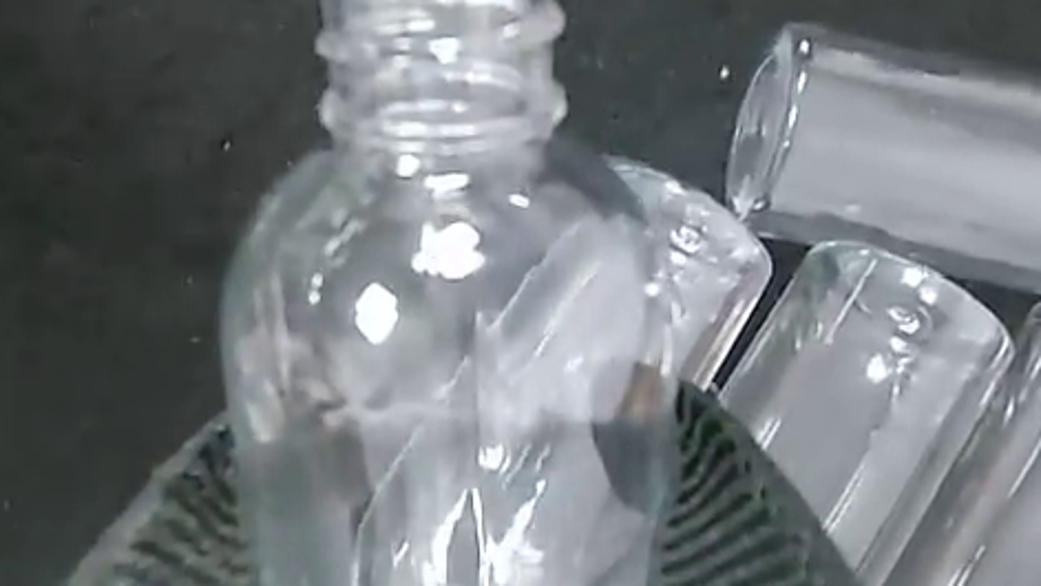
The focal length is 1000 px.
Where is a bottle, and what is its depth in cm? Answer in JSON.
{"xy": [1008, 178], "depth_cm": 18.9}
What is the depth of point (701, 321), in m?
0.189
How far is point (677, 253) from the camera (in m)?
0.184
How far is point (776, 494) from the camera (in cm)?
12.4
